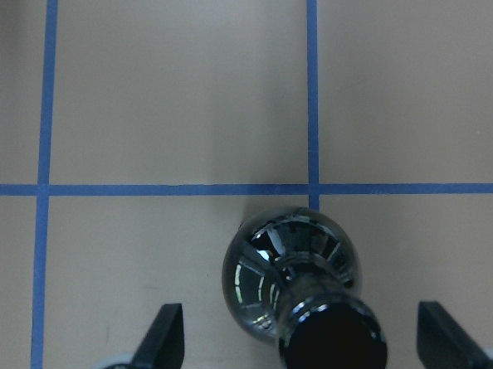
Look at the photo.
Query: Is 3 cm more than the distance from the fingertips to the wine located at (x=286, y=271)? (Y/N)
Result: Y
